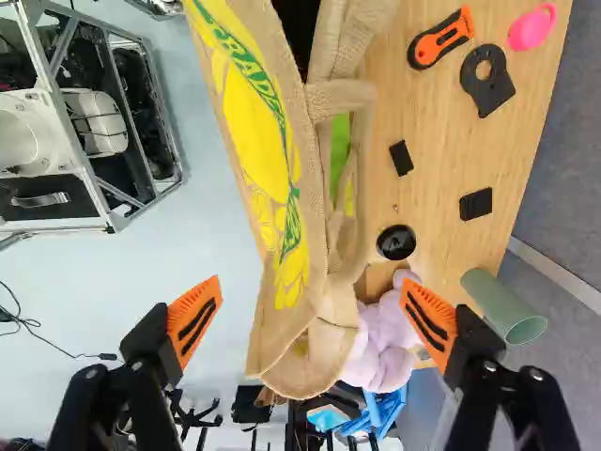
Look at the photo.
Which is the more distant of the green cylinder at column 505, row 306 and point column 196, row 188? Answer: Point column 196, row 188.
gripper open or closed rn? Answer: Open, fingers wide apart
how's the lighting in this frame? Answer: Bright and fairly even
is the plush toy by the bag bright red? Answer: No, the plush toy is pale purple.
